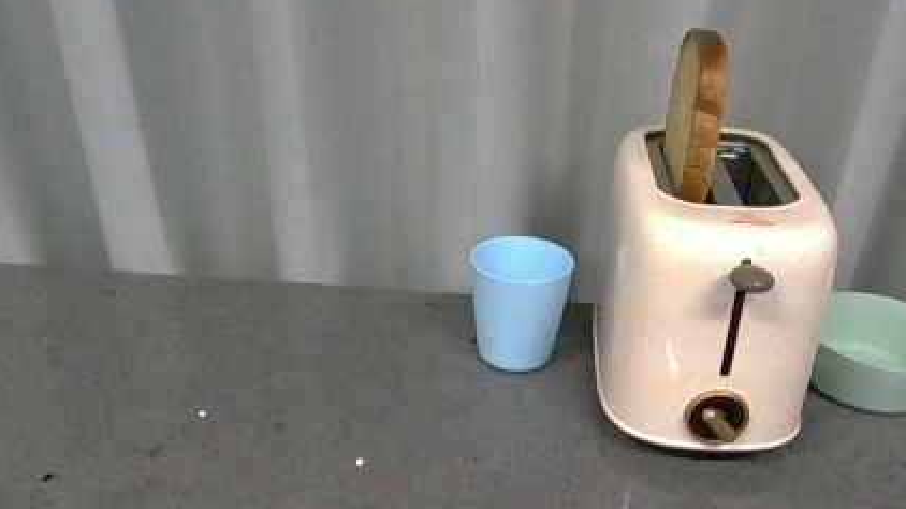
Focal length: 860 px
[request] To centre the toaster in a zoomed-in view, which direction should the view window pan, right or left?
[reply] Right.
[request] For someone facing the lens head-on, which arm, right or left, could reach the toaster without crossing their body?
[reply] Left.
